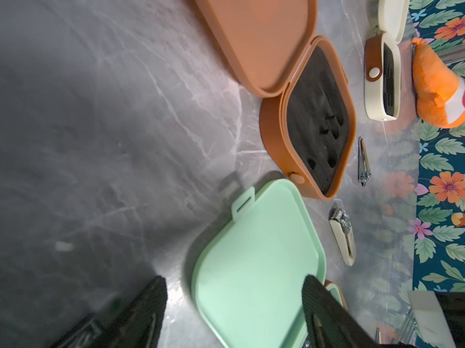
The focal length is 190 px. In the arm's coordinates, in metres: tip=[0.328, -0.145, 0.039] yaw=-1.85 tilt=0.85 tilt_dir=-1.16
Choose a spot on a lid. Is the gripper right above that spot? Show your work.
Lid: pixel (258, 255)
Where the gripper would land: (208, 266)
Offset right in the picture ≈ 0.043 m
Offset up in the picture ≈ -0.003 m
Picture right, in the arm's axes = (cos(yaw), sin(yaw)) = (cos(-1.85), sin(-1.85)) = (-0.276, -0.961)
Picture up, in the arm's axes = (-sin(yaw), cos(yaw)) = (0.961, -0.276)
Move = offset right · picture right + offset up · picture up = 0.043 · (-0.276, -0.961) + (-0.003) · (0.961, -0.276) = (-0.015, -0.040) m
New position = tip + move = (0.328, -0.145) + (-0.015, -0.040) = (0.313, -0.185) m
Length of the move = √((-0.015)² + (-0.040)²) = 0.043 m
Lined up (within 0.02 m)? 0.043 ≥ 0.02, so no
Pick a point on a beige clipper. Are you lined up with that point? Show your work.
Beige clipper: pixel (345, 238)
Where the gripper would land: (208, 266)
Offset right in the picture ≈ 0.175 m
Offset up in the picture ≈ -0.013 m, ignoring height (the point only appears above the landing spot because of the viewpoint)
Picture right, in the arm's axes = (cos(yaw), sin(yaw)) = (cos(-1.85), sin(-1.85)) = (-0.276, -0.961)
Picture up, in the arm's axes = (-sin(yaw), cos(yaw)) = (0.961, -0.276)
Move = offset right · picture right + offset up · picture up = 0.175 · (-0.276, -0.961) + (-0.013) · (0.961, -0.276) = (-0.061, -0.165) m
New position = tip + move = (0.328, -0.145) + (-0.061, -0.165) = (0.267, -0.310) m
Length of the move = √((-0.061)² + (-0.165)²) = 0.176 m
Lined up (within 0.02 m)? 0.176 ≥ 0.02, so no
